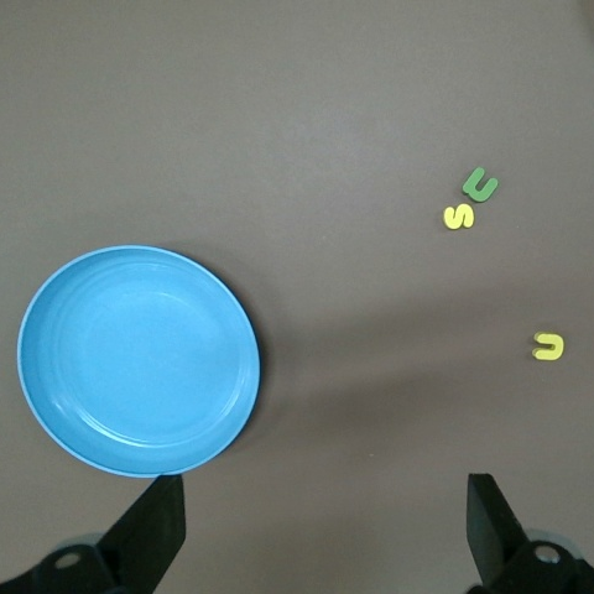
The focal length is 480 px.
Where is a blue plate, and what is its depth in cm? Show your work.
Position in the image: (140, 361)
Edges: (19, 361), (259, 361)
Size in the image = 259 - 19 = 240 px
Real size ≈ 19.6 cm
Depth = focal length · real size / size in the image = 480 · 19.6 / 240 = 39.2 cm
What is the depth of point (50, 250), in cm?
40.2
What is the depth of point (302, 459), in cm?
43.4
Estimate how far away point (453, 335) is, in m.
0.422
